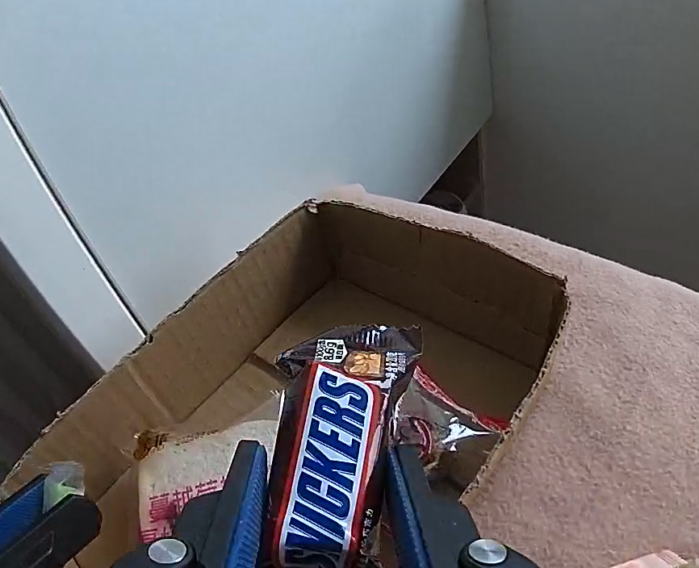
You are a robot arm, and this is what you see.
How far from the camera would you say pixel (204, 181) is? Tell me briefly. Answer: Pixel (204, 181) sits about 30.8 cm away.
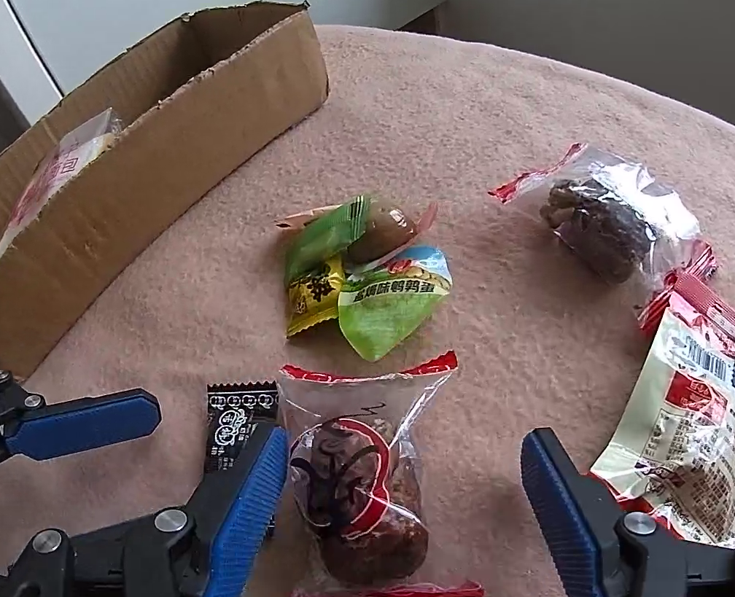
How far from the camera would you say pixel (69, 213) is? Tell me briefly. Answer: Pixel (69, 213) sits about 16.6 cm away.
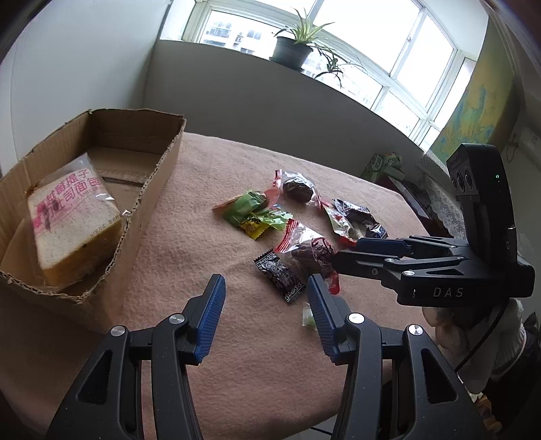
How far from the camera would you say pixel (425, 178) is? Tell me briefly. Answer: Pixel (425, 178) sits about 104.3 cm away.
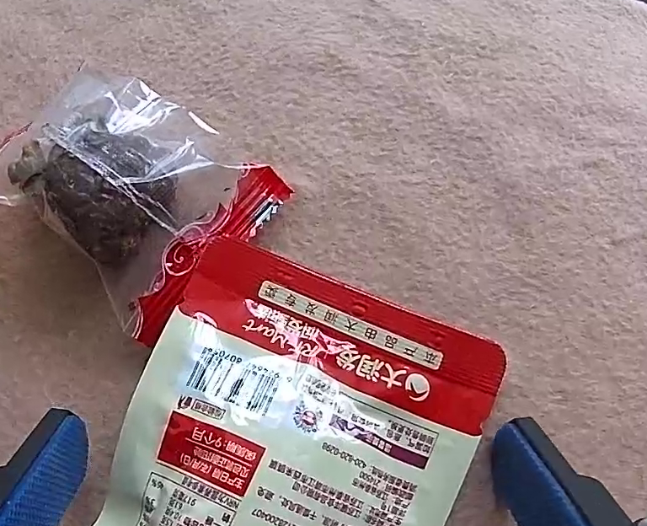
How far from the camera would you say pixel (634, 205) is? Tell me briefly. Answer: Pixel (634, 205) sits about 14.7 cm away.
